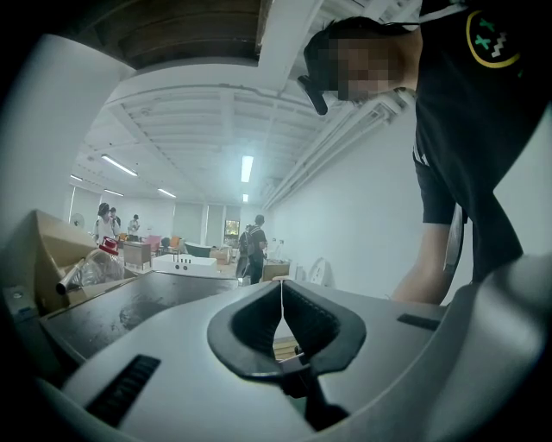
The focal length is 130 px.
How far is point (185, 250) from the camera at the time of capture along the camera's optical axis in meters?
4.691

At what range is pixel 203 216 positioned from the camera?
4.717m

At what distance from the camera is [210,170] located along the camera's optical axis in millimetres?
3025

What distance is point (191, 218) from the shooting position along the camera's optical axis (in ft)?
15.684

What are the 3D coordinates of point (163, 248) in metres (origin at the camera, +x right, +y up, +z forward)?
(-4.737, -1.188, 4.322)

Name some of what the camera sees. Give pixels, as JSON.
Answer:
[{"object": "open cardboard box", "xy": [47, 245]}]

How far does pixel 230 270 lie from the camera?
3.836 m

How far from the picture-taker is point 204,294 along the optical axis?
0.426 meters

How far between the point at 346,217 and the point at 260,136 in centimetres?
183.0

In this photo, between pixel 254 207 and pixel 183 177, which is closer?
pixel 183 177

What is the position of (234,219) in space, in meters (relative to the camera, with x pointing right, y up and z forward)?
(-1.653, -0.002, 4.811)

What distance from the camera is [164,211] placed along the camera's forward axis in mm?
4455

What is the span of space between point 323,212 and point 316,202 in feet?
1.053

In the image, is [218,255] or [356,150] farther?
[218,255]

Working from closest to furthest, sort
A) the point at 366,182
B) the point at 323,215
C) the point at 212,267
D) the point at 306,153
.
the point at 366,182 < the point at 306,153 < the point at 323,215 < the point at 212,267

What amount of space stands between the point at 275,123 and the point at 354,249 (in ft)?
6.647

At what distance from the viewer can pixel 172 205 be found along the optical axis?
15.090ft

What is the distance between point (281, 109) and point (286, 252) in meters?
3.435
